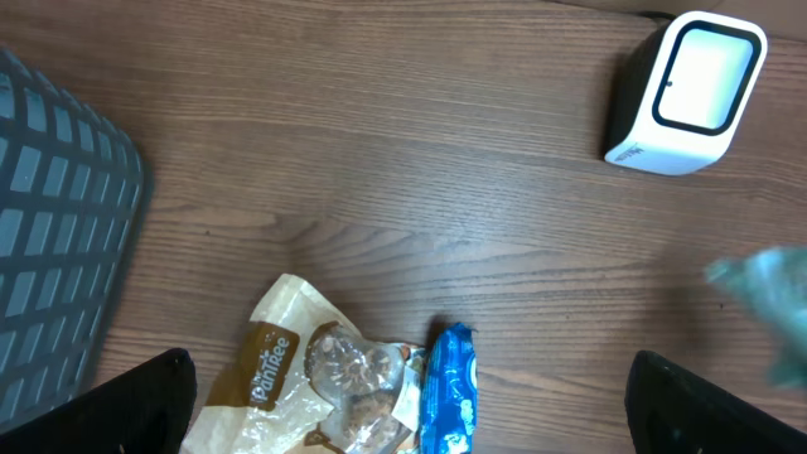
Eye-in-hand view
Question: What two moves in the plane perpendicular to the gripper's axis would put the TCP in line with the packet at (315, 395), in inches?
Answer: The sideways and vertical offset from the gripper's axis to the packet at (315, 395) is 3.0 inches to the left and 8.2 inches down.

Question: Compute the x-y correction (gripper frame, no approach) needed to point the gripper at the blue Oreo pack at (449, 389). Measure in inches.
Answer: The alignment correction needed for the blue Oreo pack at (449, 389) in gripper coordinates is 1.5 inches to the right and 8.1 inches down.

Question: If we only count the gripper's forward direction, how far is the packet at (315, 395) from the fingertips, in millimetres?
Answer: Close to 179 millimetres.

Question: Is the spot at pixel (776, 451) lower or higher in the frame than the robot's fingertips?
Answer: The spot at pixel (776, 451) is lower in the frame.

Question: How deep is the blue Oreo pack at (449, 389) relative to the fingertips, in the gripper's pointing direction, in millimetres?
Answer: That'd be 183 millimetres.

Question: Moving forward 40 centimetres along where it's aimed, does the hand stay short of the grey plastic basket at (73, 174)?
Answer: no

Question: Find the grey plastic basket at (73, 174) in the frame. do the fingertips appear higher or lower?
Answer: The fingertips are lower in the frame.

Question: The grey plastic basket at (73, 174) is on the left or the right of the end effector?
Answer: Looks like left.

